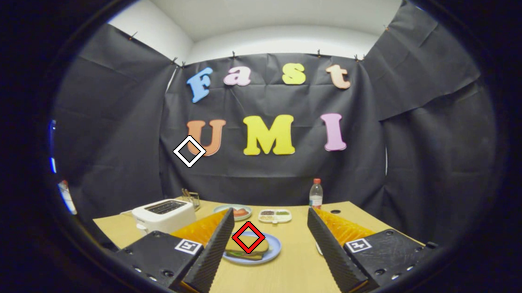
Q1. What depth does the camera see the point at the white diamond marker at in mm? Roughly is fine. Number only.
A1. 1087

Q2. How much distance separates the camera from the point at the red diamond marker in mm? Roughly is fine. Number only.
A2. 393

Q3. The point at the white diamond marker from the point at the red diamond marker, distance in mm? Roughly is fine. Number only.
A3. 906

